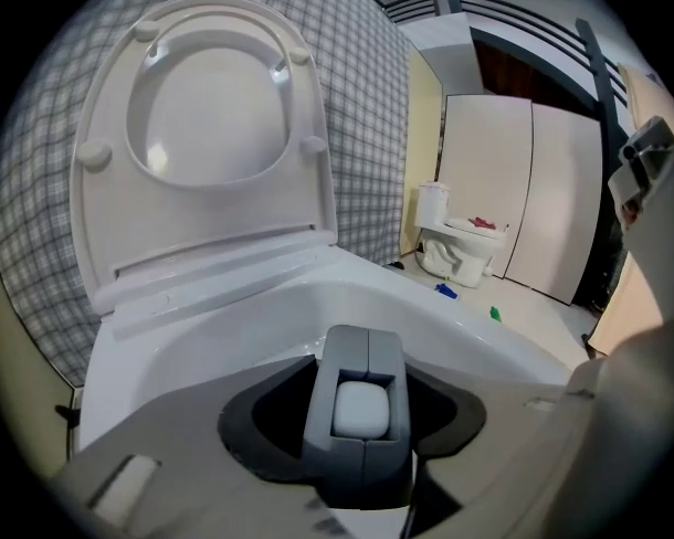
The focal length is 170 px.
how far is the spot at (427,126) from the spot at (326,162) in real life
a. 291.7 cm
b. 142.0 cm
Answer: b
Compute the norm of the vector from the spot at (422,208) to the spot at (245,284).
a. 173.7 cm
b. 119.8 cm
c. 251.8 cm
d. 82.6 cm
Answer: b
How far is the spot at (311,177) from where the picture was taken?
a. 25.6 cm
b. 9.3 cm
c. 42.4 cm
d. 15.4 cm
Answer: a
